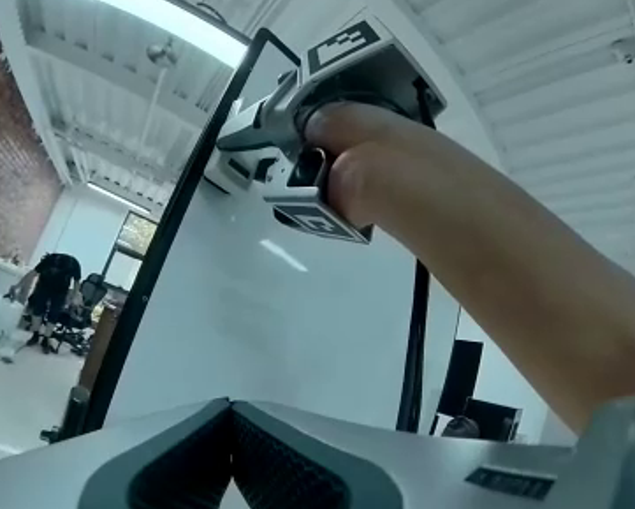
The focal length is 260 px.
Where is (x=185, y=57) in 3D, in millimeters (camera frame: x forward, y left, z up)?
(1585, 897, 1535)

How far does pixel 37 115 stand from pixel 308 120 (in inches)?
145.78

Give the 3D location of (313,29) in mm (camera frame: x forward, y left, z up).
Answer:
(1366, -64, 1349)

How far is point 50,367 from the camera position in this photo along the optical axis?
1.806m

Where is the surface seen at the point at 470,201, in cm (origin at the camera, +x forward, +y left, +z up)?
(11.8, -6.9, 2.3)

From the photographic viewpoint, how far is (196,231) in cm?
27.4

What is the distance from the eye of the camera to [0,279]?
1833 millimetres

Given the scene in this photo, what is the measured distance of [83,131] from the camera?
8.179 ft

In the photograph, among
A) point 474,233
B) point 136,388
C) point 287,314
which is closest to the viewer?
point 474,233

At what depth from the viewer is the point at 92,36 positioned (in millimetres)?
1288

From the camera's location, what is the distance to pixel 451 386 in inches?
91.81

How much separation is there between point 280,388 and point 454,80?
1.741 meters

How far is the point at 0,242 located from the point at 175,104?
9.915 ft

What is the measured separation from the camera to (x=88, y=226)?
333.2cm

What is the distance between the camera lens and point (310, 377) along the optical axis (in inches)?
16.49

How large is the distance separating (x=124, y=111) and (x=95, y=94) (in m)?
0.371

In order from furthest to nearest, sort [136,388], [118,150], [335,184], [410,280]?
[118,150], [410,280], [136,388], [335,184]

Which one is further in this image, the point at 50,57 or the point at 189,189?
the point at 50,57

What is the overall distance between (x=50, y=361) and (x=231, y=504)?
339.9 cm

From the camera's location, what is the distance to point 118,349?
0.208 metres

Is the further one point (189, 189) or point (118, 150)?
point (118, 150)

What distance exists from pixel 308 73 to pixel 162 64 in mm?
1765

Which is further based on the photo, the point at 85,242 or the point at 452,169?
the point at 85,242
